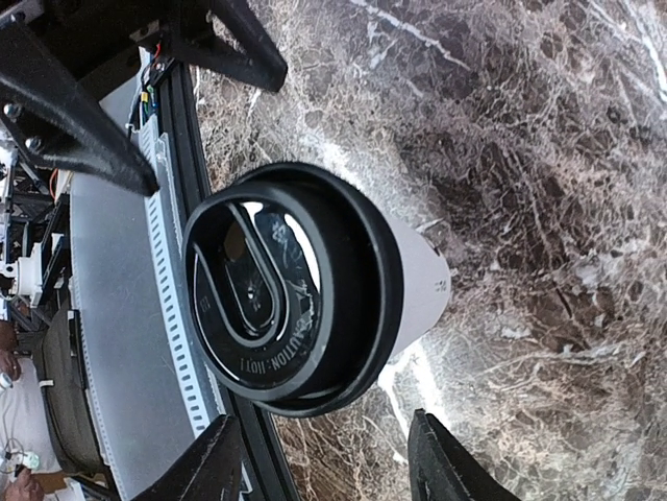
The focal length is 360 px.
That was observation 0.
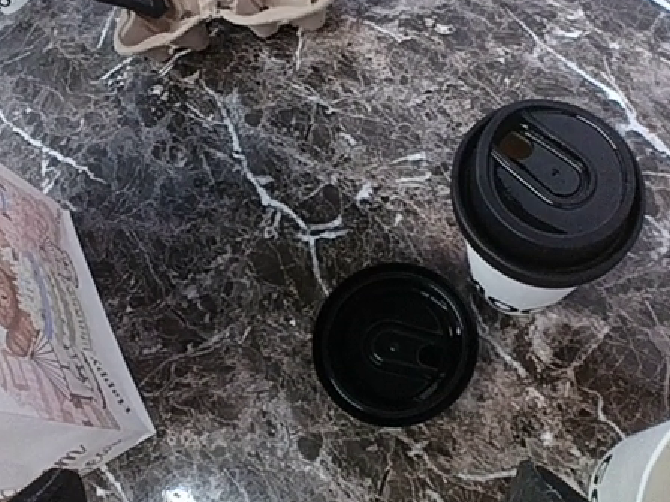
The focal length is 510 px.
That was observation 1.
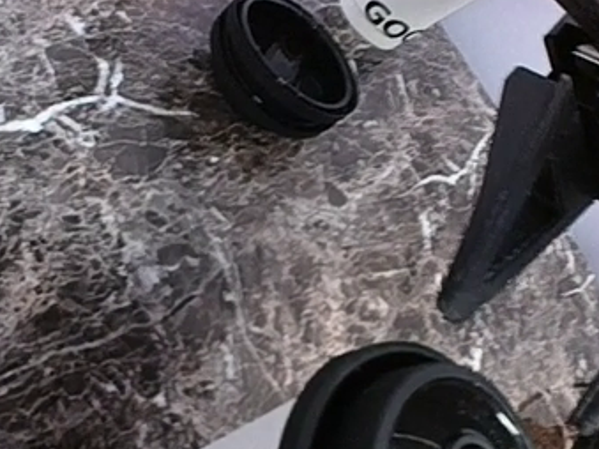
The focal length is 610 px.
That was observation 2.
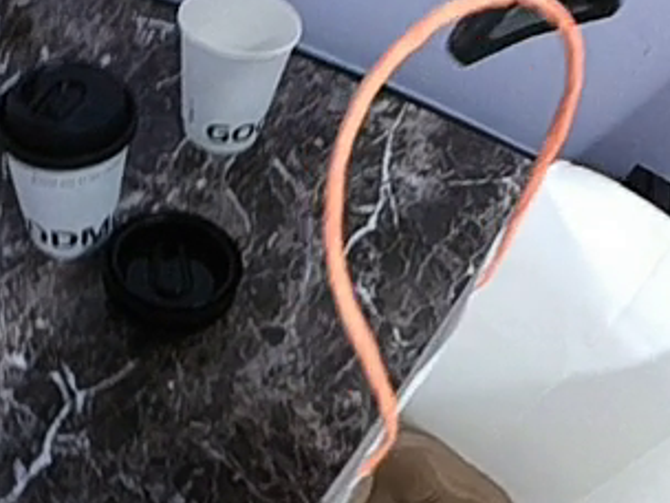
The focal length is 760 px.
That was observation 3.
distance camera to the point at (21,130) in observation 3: 405 mm
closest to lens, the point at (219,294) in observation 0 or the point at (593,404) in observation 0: the point at (219,294) in observation 0
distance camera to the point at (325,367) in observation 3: 498 mm
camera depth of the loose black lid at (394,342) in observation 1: 286 mm
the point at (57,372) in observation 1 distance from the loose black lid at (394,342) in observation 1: 189 mm
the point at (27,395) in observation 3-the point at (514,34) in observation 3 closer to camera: the point at (514,34) in observation 3
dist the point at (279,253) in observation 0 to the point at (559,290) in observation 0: 145 mm
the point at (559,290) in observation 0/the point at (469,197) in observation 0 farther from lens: the point at (469,197) in observation 0
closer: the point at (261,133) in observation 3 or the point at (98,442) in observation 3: the point at (98,442) in observation 3
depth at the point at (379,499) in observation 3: 412 mm
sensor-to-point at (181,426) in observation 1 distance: 310 mm
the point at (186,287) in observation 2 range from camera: 256 mm
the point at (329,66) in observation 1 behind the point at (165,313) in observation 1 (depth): 55 mm
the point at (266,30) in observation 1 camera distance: 412 mm
